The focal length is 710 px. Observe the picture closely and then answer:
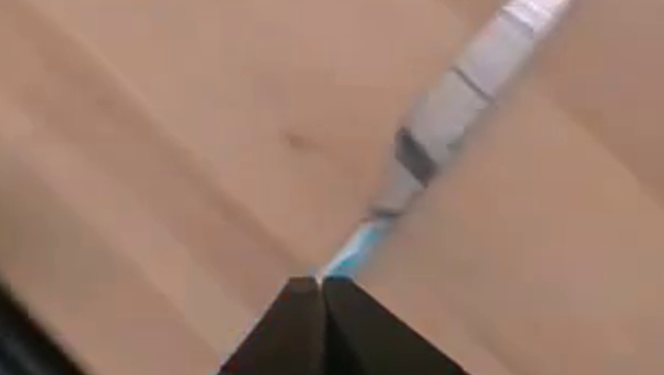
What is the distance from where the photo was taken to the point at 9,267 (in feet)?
0.854

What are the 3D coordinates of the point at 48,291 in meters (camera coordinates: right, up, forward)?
(-0.110, -0.040, 0.259)

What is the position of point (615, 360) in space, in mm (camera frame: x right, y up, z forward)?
(89, -55, 231)

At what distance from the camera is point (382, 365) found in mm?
77

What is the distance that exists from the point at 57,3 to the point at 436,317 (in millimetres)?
169

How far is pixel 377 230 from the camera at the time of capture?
0.768 feet

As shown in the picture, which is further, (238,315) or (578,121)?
(238,315)

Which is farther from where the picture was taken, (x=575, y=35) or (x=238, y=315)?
(x=238, y=315)

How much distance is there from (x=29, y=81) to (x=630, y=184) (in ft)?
0.669

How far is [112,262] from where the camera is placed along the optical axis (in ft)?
0.828

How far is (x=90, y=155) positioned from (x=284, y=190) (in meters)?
0.073

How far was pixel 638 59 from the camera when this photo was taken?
212 mm

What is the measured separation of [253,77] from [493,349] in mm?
120

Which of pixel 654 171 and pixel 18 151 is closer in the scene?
pixel 654 171

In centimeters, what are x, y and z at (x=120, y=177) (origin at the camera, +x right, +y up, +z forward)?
(-7.6, 0.4, 24.5)

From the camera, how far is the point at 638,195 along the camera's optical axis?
220mm

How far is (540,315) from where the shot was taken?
0.760 feet

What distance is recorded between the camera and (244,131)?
0.769 ft

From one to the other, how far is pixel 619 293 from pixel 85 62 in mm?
192

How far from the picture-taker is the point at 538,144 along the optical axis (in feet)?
0.725

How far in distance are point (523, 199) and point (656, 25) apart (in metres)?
0.062
